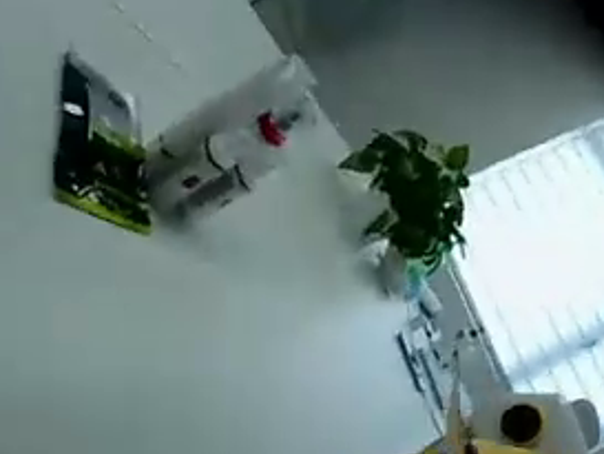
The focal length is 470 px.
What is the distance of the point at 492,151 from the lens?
2644mm

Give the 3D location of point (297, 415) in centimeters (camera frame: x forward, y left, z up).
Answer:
(50.7, 1.5, -21.2)

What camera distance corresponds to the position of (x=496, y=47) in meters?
2.830

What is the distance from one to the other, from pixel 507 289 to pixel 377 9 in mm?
2290

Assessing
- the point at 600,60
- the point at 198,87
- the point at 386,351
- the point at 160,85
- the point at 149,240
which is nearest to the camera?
the point at 149,240

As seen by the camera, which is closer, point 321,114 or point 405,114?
point 321,114

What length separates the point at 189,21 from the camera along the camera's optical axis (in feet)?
2.381

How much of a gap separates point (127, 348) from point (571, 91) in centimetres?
303.8

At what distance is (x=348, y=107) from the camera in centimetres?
310.8

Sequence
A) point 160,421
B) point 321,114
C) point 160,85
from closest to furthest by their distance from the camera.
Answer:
point 160,421, point 160,85, point 321,114

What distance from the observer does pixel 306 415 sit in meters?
0.524

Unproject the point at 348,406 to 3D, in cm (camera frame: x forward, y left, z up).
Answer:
(65.1, -5.7, -26.2)

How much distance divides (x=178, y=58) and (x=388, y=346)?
29.71 inches

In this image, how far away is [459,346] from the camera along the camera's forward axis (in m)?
1.660

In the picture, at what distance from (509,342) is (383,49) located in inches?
85.05

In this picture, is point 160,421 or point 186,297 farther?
point 186,297

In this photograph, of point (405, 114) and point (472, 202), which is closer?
point (472, 202)

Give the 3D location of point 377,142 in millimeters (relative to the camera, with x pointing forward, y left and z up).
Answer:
(1286, -206, 236)

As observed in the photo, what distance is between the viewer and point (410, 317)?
1.454 metres

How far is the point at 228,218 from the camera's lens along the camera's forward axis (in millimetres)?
592

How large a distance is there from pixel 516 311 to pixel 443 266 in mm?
485

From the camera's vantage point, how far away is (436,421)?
3.574 ft

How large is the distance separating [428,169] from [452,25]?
92.89 inches
